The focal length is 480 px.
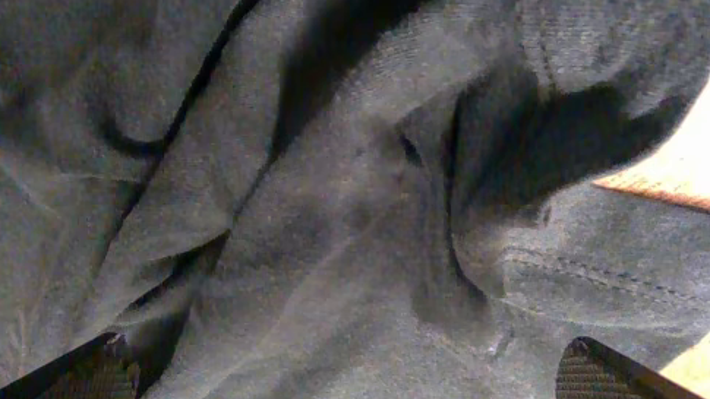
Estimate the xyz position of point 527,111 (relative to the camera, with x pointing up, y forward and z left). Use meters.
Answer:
(0.016, 0.084, -0.030)

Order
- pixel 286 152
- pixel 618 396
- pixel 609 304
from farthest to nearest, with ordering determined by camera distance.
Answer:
pixel 609 304
pixel 286 152
pixel 618 396

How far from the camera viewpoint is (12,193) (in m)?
0.16

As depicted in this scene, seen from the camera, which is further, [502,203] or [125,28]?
[125,28]

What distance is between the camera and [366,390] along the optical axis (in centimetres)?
16.4

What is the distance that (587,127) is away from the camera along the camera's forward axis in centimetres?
7.3

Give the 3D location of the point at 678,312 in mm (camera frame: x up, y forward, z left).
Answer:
(-28, 118, -80)

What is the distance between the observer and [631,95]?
6.6cm

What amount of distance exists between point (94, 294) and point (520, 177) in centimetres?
12.5

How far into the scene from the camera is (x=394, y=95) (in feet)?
0.28

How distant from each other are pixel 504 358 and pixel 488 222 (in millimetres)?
58

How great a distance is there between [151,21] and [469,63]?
2.84 inches

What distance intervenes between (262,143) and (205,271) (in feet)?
0.16

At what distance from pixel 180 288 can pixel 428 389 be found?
0.283 ft

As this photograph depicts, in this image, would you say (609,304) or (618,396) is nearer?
(618,396)

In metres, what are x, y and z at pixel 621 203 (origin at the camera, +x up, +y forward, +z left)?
(-0.001, 0.117, -0.065)

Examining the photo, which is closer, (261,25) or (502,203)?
(502,203)

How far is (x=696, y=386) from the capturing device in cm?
14.0

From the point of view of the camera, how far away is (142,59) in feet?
0.35

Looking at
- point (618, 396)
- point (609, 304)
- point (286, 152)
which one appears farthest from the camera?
point (609, 304)

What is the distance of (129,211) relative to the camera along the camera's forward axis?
126 mm

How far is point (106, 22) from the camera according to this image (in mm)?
122

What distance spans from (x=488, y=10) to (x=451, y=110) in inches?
1.08
